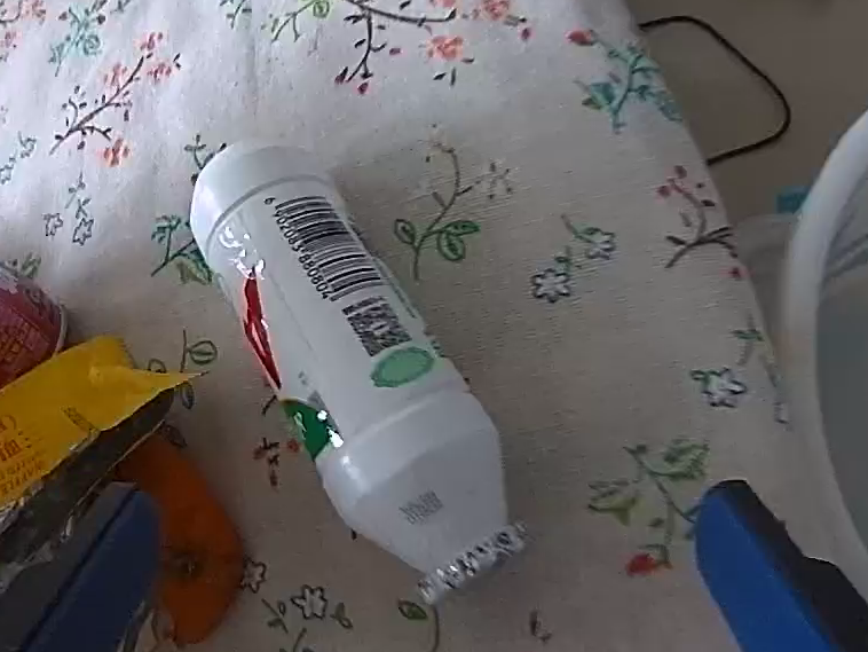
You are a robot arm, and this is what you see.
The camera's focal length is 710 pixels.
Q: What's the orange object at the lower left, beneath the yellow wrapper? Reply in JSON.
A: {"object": "orange fruit"}
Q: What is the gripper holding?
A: Nothing, its jaws are open
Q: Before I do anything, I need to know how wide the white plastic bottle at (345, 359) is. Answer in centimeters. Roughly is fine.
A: The estimated width of the white plastic bottle at (345, 359) is 3cm.
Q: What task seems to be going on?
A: The gripper seems to be moving in to pick up an item from the flowered cloth.
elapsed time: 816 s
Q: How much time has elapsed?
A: 816 seconds have elapsed.
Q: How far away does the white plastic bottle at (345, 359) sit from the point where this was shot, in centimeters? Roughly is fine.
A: Measured from the camera, the white plastic bottle at (345, 359) is 14cm away.
